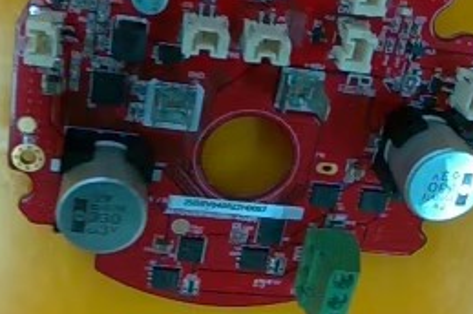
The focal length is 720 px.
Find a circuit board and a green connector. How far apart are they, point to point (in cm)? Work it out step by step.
Circuit board: at (324, 15), depth ≈ 13.2 cm
Green connector: at (325, 280), depth ≈ 14.2 cm
Gap in the image plane ≈ 5.1 cm
Depth gap = 14.2 − 13.2 = 1.0 cm
Distance = √(gap in the image plane² + depth gap²) = √(5.1² + 1.0²) = 5.2 cm
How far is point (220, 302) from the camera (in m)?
0.16
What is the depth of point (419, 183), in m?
0.13
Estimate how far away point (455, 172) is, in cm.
13.1
